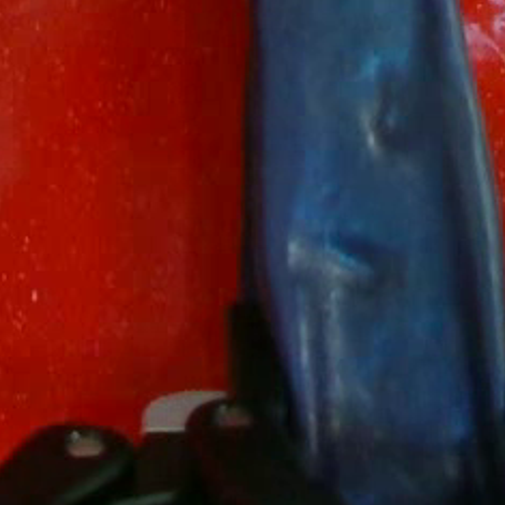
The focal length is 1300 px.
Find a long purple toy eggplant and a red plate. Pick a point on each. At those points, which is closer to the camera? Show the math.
Long purple toy eggplant: pixel (374, 226), depth ≈ 16.0 cm
Red plate: pixel (44, 278), depth ≈ 21.8 cm
Compare the depths: 16.0 < 21.8
Answer: long purple toy eggplant
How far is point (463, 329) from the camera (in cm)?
15.5
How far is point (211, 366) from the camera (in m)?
0.21
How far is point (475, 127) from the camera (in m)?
0.16
